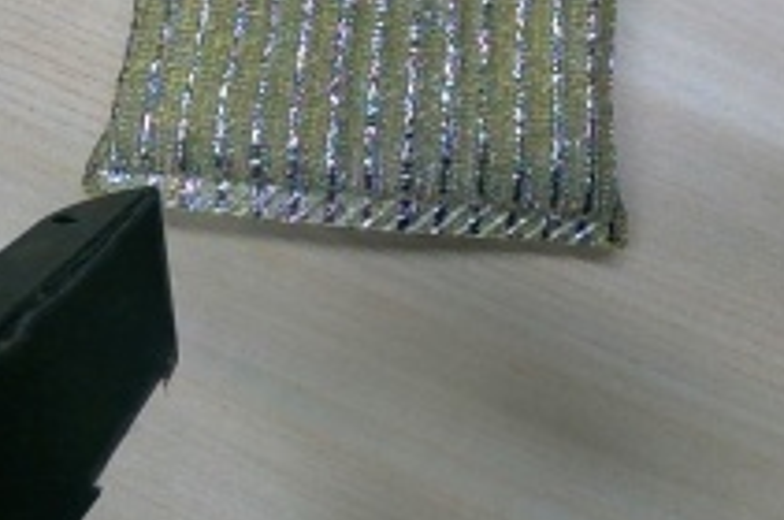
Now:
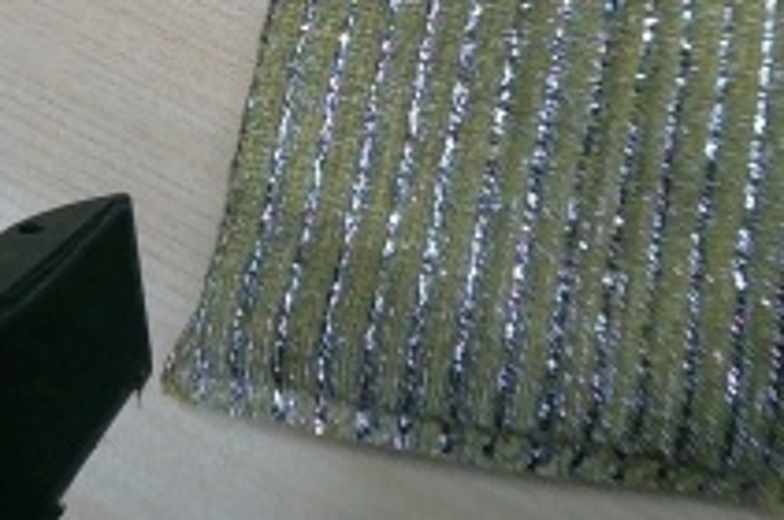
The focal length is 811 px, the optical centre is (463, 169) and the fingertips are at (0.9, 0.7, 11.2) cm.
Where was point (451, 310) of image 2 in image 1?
[321, 87]
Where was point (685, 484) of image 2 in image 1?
[530, 232]
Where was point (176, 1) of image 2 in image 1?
out of view
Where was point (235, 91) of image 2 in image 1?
out of view
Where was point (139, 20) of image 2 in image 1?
out of view
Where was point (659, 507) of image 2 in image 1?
[508, 261]
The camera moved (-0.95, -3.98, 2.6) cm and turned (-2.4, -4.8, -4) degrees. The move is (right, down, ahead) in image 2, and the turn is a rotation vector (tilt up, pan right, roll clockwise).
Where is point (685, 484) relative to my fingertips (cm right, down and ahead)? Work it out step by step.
In image 1: (530, 232)
Lens distortion: small
Corrected for the turn = (530, 232) rotated by (2.4, 4.8, 4) degrees = (595, 205)
Parallax in y = 205 - 484 = -279 px
Pixels from centre = 205 - 169 = 36 px
Depth = (focal length * move down - pixels from centre * move ahead) / parallax = (811 * (-3.98) - 36 * 2.6) / (-279) = (-3227.78 - 93.6) / (-279) = -3321.38 / (-279) = 11.9 cm
Right of the camera = (x - centre x) * depth / focal length = (685 - 463) * 11.9 / 811 = 3.3 cm
Down from the camera = (y - centre y) * depth / focal length = (484 - 169) * 11.9 / 811 = 4.6 cm
From the fingertips = (right, down, depth) - fingertips = (3.3, 4.6, 11.9) - (0.9, 0.7, 11.2) = (2.4, 3.9, 0.7) cm
Between the fingers? no
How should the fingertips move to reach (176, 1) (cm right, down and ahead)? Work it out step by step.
In image 1: out of view, so can't triangulate
Estimated depth ≈ 13.5 cm
Right of the camera = (x - centre x) * depth / focal length = (176 - 463) * 13.5 / 811 = -4.8 cm
Down from the camera = (y - centre y) * depth / focal length = (1 - 169) * 13.5 / 811 = -2.8 cm
From the fingertips = (right, down, depth) - fingertips = (-4.8, -2.8, 13.5) - (0.9, 0.7, 11.2) = (-5.7, -3.5, 2.3) cm
Between the fingers? no
